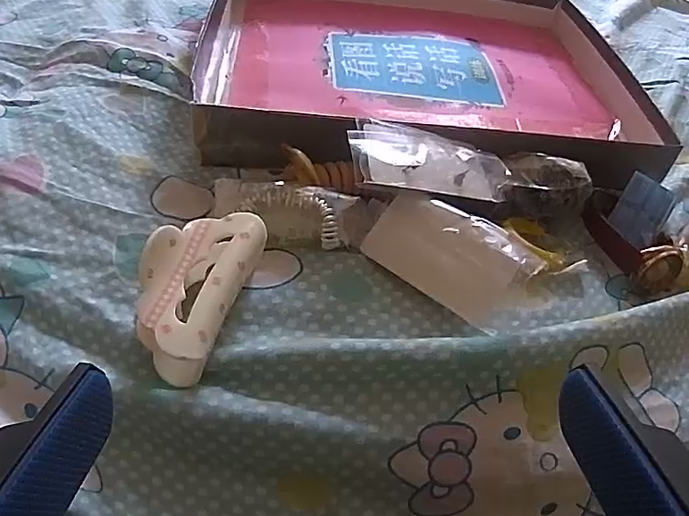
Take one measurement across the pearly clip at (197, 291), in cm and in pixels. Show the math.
Physical span: about 3.9 cm
Opposite edges: (139, 263), (230, 308)
Span in the image = sqrt((230 - 139)^2 + (308 - 263)^2) = 102 px
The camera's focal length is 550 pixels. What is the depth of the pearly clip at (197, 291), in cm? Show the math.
Distance = focal length * physical span / span in the image = 550 * 3.9 / 102 = 21.0 cm
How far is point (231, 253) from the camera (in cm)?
21.8
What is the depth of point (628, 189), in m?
0.283
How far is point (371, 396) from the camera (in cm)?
20.6
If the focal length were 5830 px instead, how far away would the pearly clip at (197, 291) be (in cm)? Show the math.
Distance = focal length * physical span / span in the image = 5830 * 3.9 / 102 = 222.9 cm
